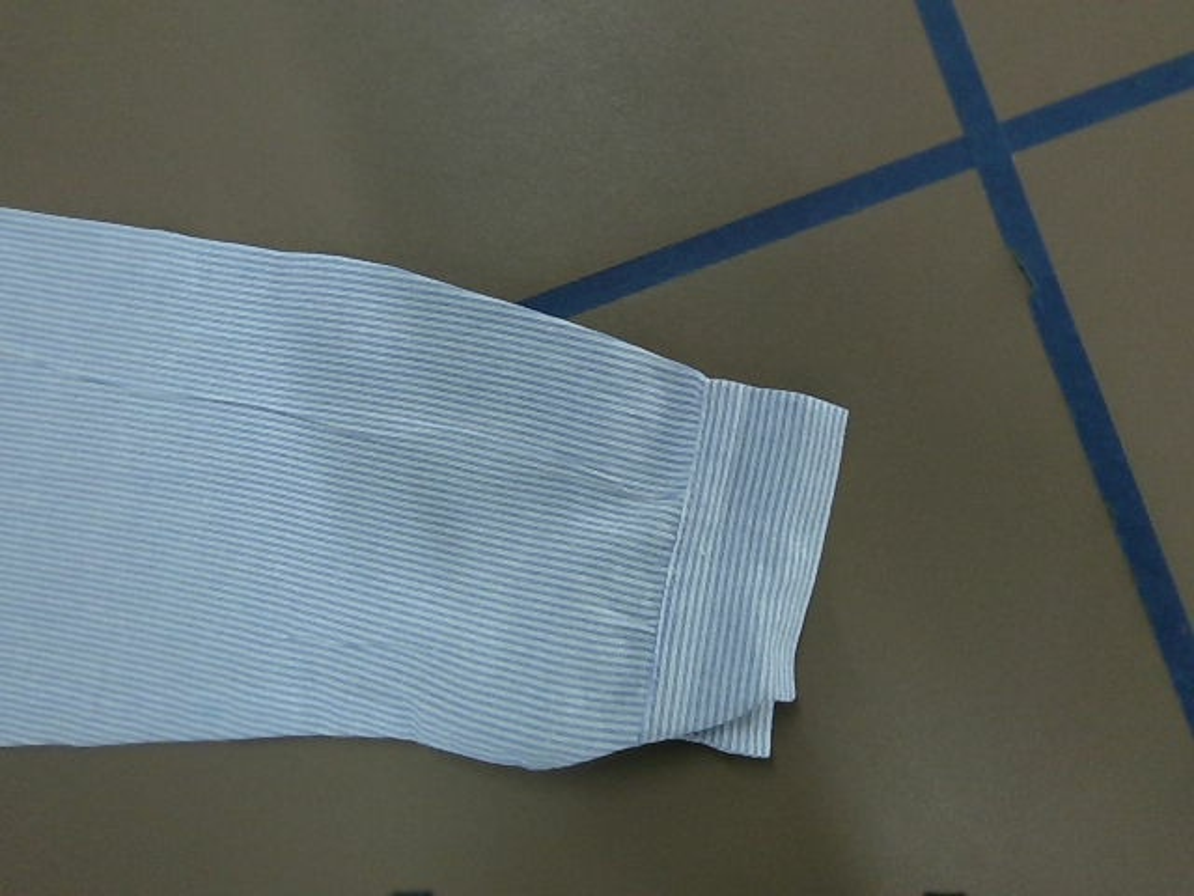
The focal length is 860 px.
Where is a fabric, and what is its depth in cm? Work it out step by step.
Location: (321, 495)
Endpoints: (404, 738), (424, 279)
Span in pixels = sqrt((424 - 404)^2 + (738 - 279)^2) = 459 px
Actual span: about 13.9 cm
Depth = focal length * actual span / span in pixels = 860 * 13.9 / 459 = 26.0 cm
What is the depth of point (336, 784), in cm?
26.7
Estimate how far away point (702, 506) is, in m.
0.248
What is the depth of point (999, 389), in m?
0.246
